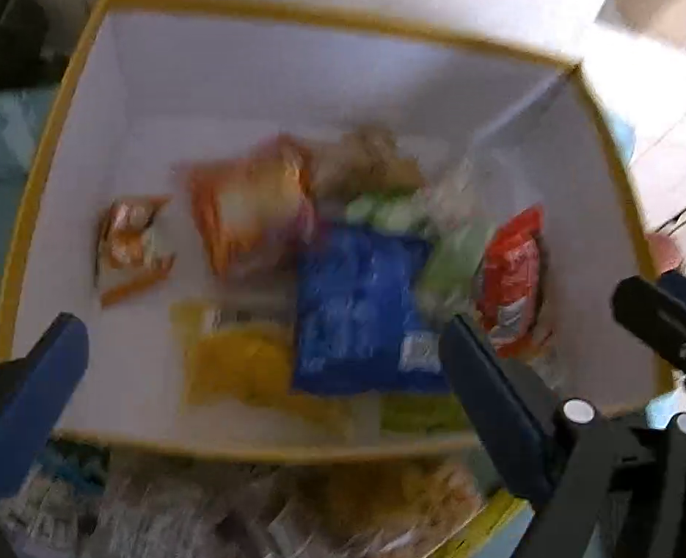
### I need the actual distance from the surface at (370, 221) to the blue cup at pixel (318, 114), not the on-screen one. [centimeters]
I can't tell, because I don't see any blue cup.

